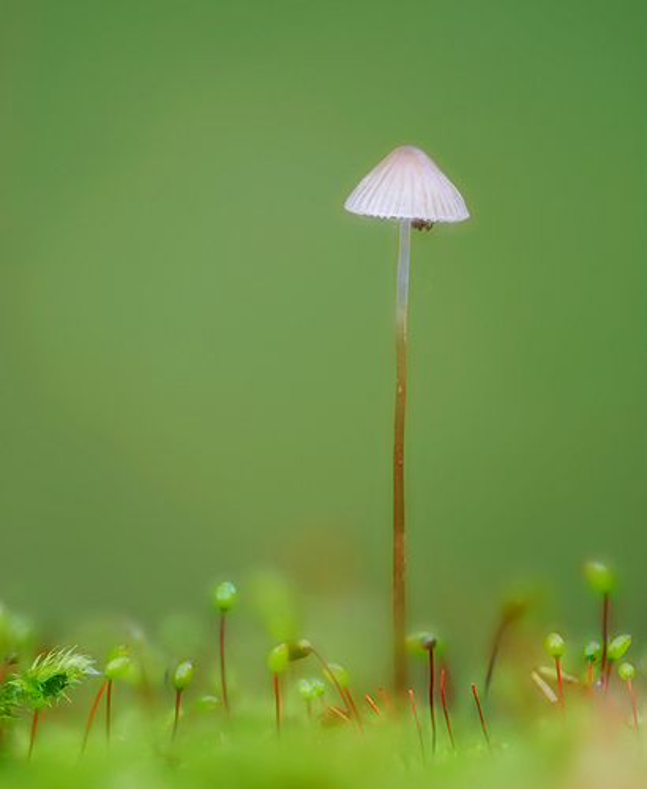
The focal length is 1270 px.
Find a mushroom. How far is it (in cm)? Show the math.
Position in the image: (420, 212)
Opposite edges: (396, 690), (406, 145)
Size in pixels = sqrt((406 - 396)^2 + (690 - 145)^2) = 545 px
True size: about 5.1 cm
Depth = focal length * true size / size in pixels = 1270 * 5.1 / 545 = 11.9 cm
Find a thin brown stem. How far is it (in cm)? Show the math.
Position in the image: (398, 471)
Opposite edges: (398, 693), (403, 220)
Size in pixels = sqrt((403 - 398)^2 + (693 - 220)^2) = 473 px
True size: about 4.6 cm
Depth = focal length * true size / size in pixels = 1270 * 4.6 / 473 = 12.4 cm
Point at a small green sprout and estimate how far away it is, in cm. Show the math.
Position in the image: (223, 606)
Opposite edges: (224, 581), (228, 714)
Size in pixels = sqrt((228 - 224)^2 + (714 - 581)^2) = 133 px
True size: about 1.2 cm
Depth = focal length * true size / size in pixels = 1270 * 1.2 / 133 = 11.5 cm
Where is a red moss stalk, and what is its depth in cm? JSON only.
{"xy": [445, 707], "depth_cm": 12.6}
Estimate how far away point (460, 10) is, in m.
0.14
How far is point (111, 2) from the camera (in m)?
0.14
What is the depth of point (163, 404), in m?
0.14
